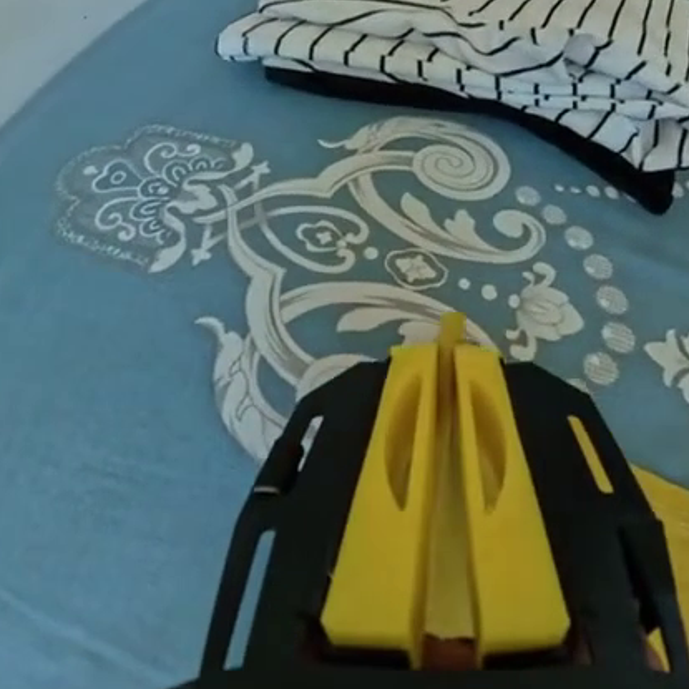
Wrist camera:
Operator: Distance of the surface at <123, 29> from the lens? In centimeters, please.
Robot: Around 38.3 cm
Operator: What distance separates the surface at <186, 598> from the camera? In centimeters, please.
Robot: Around 19.9 cm
Operator: Find the depth of the surface at <288, 9>. In centimeters, please.
Robot: Around 29.0 cm
